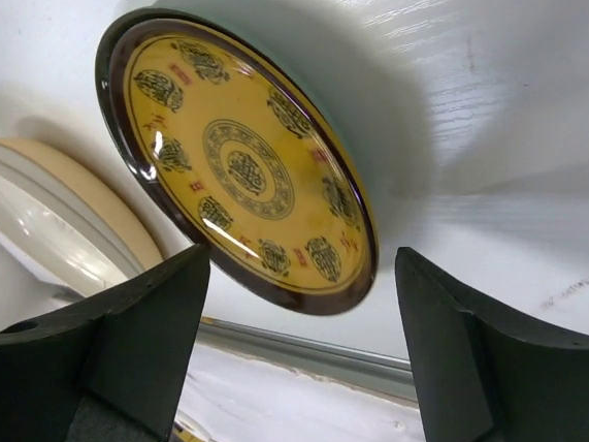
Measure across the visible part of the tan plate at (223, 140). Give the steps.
Physical size ≈ 15.3 cm
Edge pixels: (115, 24), (365, 293)
Apparent size = √((365 - 115)² + (293 - 24)²) = 367 px
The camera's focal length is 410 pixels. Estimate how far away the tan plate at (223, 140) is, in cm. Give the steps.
Distance = focal length · physical size / apparent size = 410 · 15.3 / 367 = 17.1 cm
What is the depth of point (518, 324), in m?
0.077
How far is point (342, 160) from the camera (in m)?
0.140
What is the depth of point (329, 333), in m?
0.278
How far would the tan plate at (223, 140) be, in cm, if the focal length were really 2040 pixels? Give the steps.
Distance = focal length · physical size / apparent size = 2040 · 15.3 / 367 = 85.0 cm
